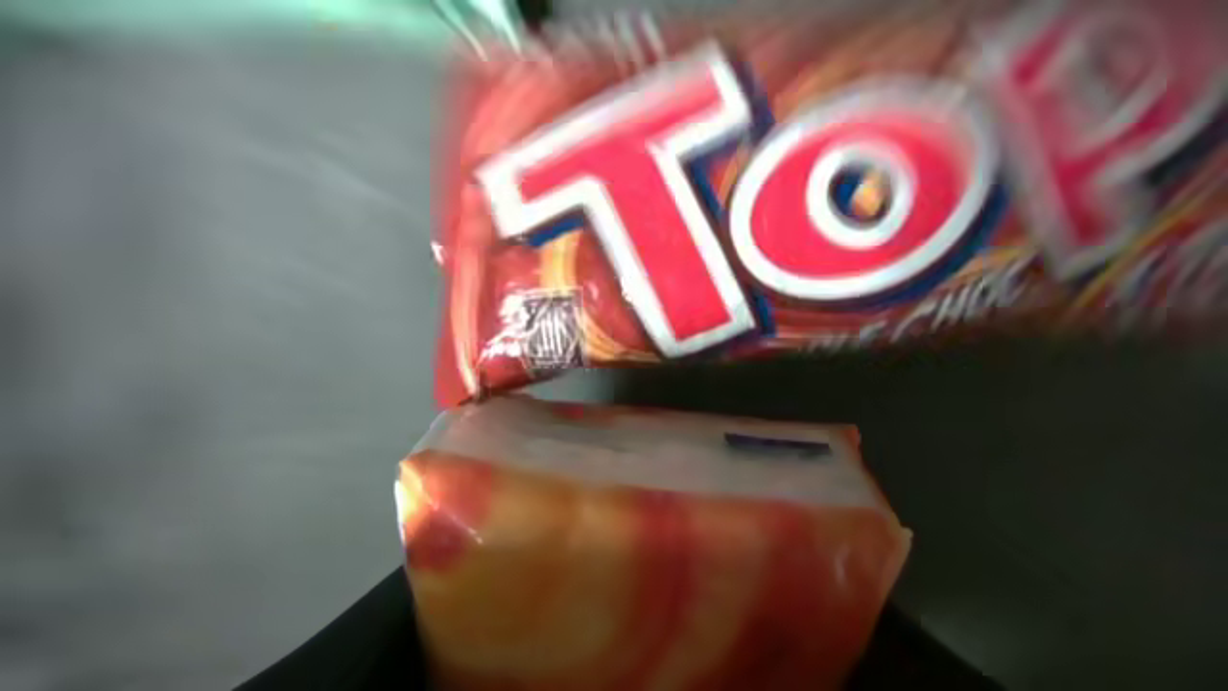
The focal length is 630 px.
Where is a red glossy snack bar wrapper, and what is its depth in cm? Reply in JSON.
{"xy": [655, 549], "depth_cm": 6.0}
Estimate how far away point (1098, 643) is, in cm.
12.9
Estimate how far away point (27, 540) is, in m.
0.135
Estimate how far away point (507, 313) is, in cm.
8.8
